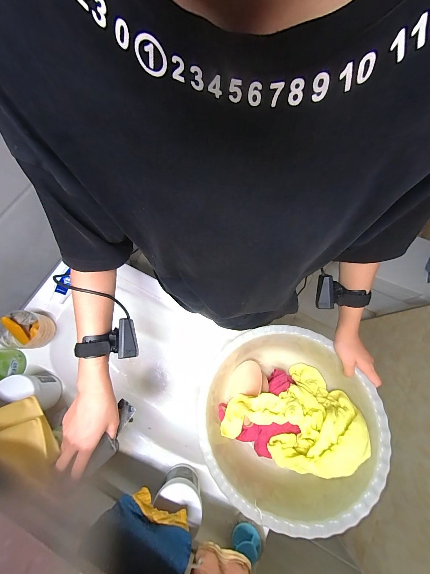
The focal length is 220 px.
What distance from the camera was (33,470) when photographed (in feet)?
1.088

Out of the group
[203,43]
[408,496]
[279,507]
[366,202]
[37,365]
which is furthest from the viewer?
[408,496]

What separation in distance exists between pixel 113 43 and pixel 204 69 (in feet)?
0.195

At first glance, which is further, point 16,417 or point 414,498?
point 414,498

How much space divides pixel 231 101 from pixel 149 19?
2.26 inches

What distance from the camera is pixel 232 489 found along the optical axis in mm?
403

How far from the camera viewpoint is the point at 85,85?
15.4cm

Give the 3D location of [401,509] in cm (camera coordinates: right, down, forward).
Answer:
(56.5, 67.3, 65.2)

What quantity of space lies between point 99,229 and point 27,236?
75.2 cm

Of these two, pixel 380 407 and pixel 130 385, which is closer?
pixel 380 407

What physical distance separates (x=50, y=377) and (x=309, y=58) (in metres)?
0.723

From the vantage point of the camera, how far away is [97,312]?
14.03 inches

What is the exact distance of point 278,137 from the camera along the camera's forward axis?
0.148m

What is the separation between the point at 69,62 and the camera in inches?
5.73

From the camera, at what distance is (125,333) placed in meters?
0.383

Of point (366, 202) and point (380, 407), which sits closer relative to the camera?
point (366, 202)

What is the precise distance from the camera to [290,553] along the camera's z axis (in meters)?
0.591

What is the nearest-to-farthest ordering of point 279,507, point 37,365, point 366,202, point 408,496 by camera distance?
1. point 366,202
2. point 279,507
3. point 37,365
4. point 408,496

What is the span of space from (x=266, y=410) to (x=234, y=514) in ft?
0.803

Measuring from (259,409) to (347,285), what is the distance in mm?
317

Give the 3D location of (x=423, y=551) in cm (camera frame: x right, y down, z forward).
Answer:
(54.3, 69.0, 56.1)

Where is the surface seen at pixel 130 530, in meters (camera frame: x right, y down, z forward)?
(-0.119, 0.344, 0.304)

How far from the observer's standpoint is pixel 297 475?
486 mm
